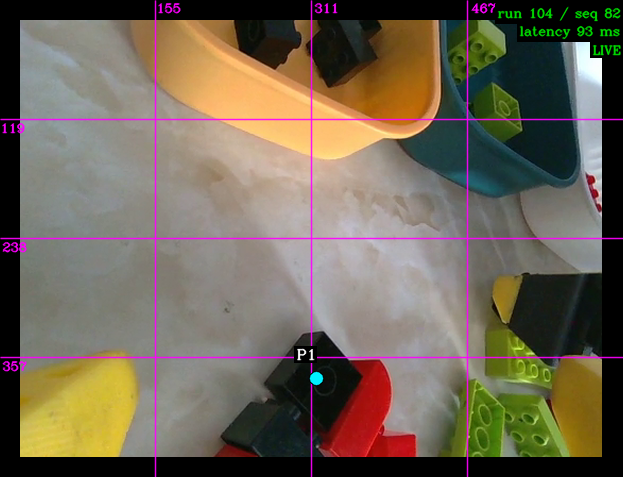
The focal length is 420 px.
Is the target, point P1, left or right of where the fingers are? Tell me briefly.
Should be left.
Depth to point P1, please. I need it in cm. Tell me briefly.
Roughly 19.0 centimeters from the viewpoint.
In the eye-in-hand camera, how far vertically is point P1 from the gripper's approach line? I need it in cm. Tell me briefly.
Roughly 7.5 centimeters down.
